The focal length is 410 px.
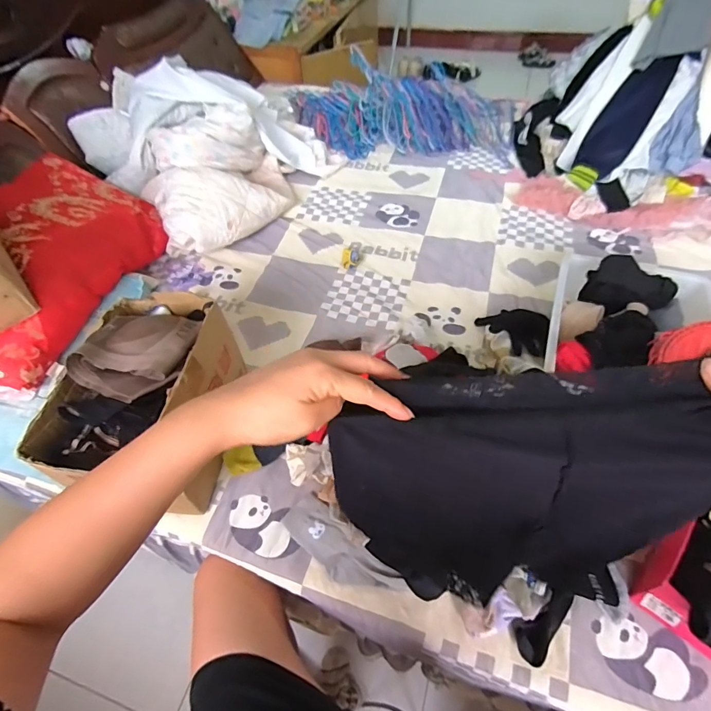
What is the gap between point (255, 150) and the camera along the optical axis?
3.832 ft

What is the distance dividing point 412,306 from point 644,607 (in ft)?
2.16

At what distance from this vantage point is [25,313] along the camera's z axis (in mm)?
757

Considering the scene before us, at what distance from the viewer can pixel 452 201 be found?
1.18 metres

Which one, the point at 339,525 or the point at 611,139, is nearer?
the point at 339,525

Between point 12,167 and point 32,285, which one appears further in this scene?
point 12,167

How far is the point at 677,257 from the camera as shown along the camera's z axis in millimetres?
997

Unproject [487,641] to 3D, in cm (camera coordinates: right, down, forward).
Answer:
(18.1, 39.0, 56.2)

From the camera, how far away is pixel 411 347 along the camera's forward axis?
77.0cm

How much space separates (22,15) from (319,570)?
1.59 meters

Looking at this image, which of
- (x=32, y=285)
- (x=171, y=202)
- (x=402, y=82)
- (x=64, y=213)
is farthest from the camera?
(x=402, y=82)

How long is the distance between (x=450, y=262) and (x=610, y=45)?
809mm

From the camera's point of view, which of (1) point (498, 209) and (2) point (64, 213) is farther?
(1) point (498, 209)

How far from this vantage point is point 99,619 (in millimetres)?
930

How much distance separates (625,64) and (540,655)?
134.1 centimetres

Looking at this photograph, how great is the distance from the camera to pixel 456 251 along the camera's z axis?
41.25 inches

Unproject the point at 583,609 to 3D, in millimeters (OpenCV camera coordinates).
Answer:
(315, 351, 571)

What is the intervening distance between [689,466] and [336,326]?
0.72 m

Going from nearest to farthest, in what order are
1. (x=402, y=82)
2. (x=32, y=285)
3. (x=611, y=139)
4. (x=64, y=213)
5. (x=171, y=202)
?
(x=32, y=285) → (x=64, y=213) → (x=171, y=202) → (x=611, y=139) → (x=402, y=82)

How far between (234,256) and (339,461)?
84.6cm

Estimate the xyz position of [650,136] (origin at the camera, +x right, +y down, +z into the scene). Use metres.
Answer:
(0.755, -0.561, 1.055)

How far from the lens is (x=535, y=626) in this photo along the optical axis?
21.77 inches

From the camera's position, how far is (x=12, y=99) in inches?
42.12
